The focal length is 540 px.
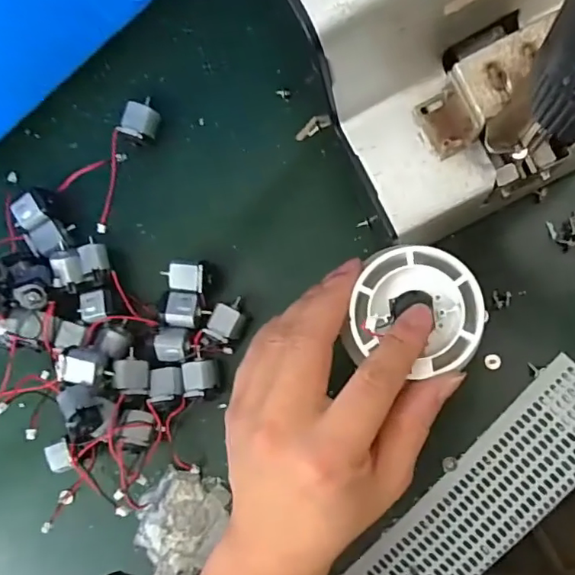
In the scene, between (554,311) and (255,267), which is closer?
(554,311)

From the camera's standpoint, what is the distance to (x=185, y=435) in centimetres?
31.2

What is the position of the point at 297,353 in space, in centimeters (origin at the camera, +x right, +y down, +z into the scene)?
(0.4, 2.6, 20.7)

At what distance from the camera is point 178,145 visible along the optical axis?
330 millimetres

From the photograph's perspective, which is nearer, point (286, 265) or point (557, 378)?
point (557, 378)

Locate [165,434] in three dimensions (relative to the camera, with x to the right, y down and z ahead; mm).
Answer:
(-68, 82, 301)

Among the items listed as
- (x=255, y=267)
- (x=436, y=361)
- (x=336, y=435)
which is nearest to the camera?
(x=336, y=435)

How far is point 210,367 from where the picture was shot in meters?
0.301

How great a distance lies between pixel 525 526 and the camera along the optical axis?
26.8 cm

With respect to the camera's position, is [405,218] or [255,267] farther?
[255,267]

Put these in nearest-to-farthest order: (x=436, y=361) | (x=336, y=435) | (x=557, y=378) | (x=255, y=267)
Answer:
(x=336, y=435), (x=436, y=361), (x=557, y=378), (x=255, y=267)

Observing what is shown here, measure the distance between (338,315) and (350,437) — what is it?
0.051 metres

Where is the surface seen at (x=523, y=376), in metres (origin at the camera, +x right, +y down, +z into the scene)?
(0.129, 0.048, 0.280)

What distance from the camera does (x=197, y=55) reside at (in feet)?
1.096

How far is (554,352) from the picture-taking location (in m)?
0.276

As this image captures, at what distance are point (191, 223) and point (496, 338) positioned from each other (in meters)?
0.187

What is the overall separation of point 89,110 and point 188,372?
170 mm

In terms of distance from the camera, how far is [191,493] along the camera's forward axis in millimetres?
304

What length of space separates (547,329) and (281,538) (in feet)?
0.583

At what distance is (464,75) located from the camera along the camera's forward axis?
202mm

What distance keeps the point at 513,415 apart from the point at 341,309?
13.4 cm

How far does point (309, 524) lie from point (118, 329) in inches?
6.59

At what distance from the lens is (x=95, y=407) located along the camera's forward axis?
11.38 inches
